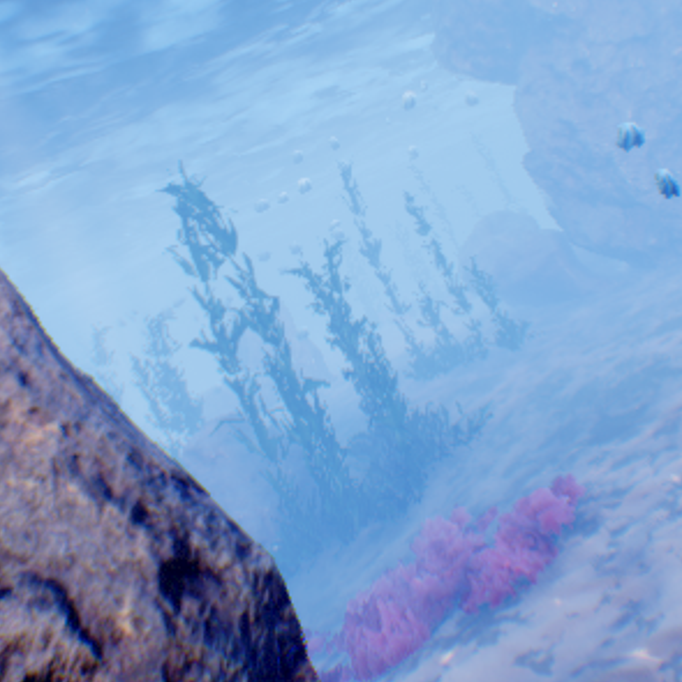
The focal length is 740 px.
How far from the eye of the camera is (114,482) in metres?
2.73

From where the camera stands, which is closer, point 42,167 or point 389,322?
point 42,167

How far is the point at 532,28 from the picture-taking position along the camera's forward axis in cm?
2523

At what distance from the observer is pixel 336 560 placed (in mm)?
16753

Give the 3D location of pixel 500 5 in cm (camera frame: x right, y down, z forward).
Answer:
(610, -1277, 2611)

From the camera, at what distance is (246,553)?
293 cm

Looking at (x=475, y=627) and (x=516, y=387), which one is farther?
(x=516, y=387)

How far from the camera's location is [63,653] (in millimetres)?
2263

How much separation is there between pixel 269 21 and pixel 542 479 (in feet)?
57.2

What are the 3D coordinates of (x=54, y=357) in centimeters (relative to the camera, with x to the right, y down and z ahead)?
(-112, 3, 297)

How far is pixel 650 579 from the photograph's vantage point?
25.7 feet

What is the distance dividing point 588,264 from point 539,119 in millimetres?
7011

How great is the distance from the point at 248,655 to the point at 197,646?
9.2 inches

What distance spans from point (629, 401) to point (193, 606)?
12.2 metres

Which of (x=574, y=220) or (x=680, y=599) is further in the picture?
(x=574, y=220)

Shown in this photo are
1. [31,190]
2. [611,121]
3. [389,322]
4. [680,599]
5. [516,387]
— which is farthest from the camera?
[389,322]

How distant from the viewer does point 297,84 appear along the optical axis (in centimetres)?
3196

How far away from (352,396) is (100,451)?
24234 mm

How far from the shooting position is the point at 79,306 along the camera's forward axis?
261ft

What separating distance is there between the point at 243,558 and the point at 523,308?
1045 inches

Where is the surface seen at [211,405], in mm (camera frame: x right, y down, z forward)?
(-5949, 2584, 35461)

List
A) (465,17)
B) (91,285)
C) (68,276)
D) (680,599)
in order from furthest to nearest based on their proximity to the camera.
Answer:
1. (91,285)
2. (68,276)
3. (465,17)
4. (680,599)

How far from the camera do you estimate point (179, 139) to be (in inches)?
1289
